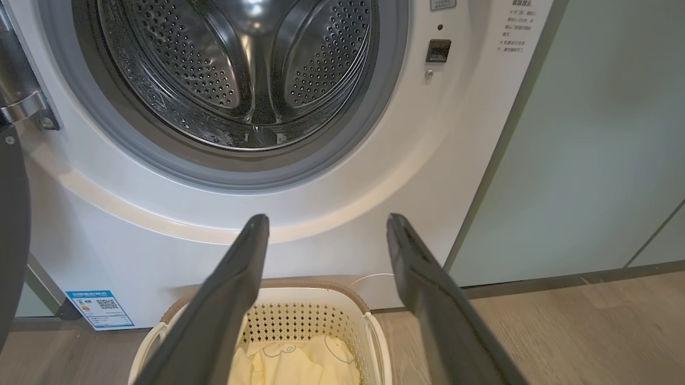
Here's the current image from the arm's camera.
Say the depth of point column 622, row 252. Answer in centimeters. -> 59.8 centimeters
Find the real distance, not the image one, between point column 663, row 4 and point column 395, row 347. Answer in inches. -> 22.9 inches
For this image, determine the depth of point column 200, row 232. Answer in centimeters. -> 40.1 centimeters
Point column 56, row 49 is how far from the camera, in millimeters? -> 243 millimeters
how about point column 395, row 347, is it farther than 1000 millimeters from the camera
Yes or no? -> no
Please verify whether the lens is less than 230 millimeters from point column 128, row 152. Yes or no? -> no
